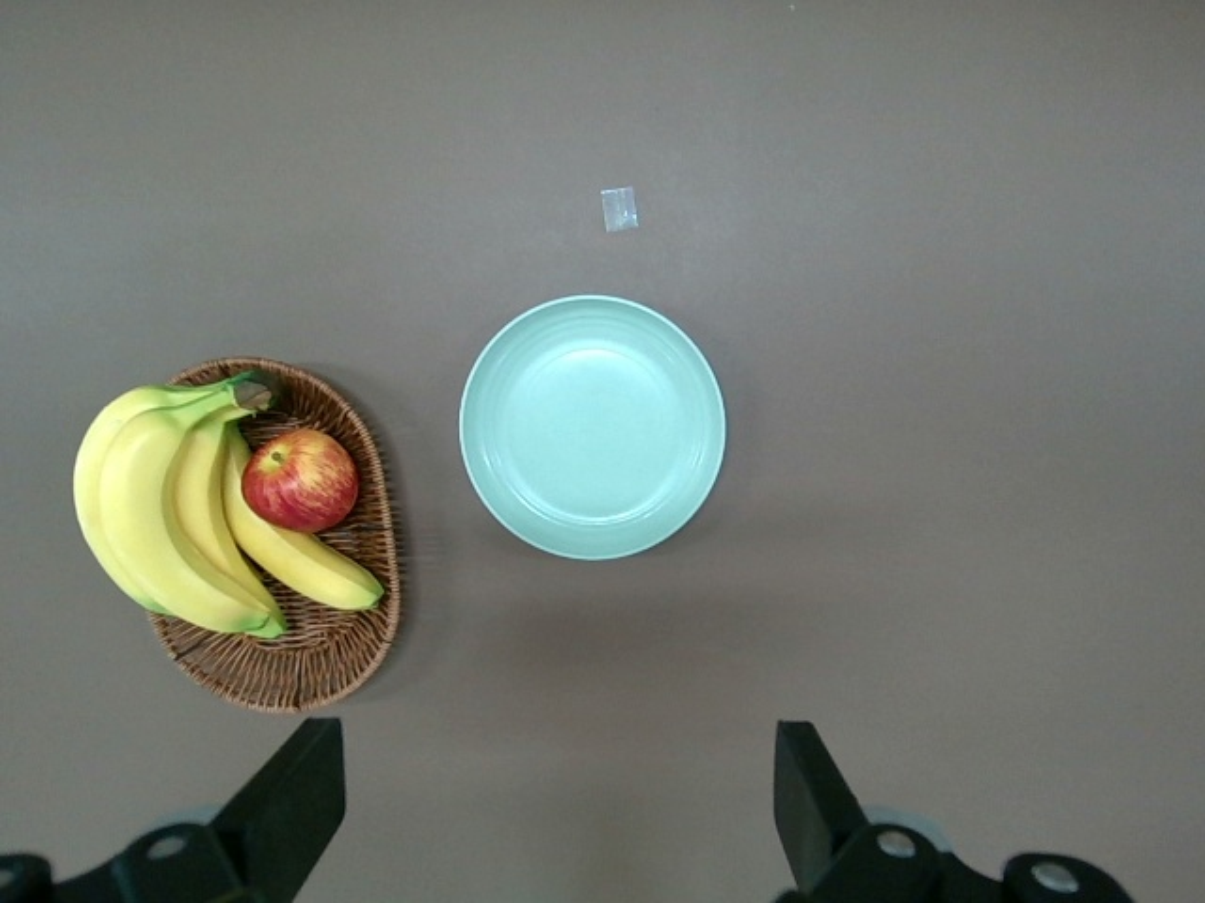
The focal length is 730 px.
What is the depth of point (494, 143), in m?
0.541
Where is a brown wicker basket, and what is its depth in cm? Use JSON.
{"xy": [328, 649], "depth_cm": 59.0}
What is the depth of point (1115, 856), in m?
0.599
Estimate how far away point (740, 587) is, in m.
0.581
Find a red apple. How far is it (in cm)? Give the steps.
Position in the image: (298, 478)
Endpoints: (252, 455), (353, 505)
Span in pixels = sqrt((353 - 252)^2 + (505 - 455)^2) = 113 px
Actual span: about 8.0 cm
Depth = focal length * actual span / span in pixels = 730 * 8.0 / 113 = 51.7 cm
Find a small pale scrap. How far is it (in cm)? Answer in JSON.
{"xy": [622, 217], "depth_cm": 54.5}
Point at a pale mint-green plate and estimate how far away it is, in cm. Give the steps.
Position in the image: (592, 405)
Endpoints: (460, 427), (723, 427)
Span in pixels = 723 - 460 = 263 px
Actual span: about 19.6 cm
Depth = focal length * actual span / span in pixels = 730 * 19.6 / 263 = 54.4 cm
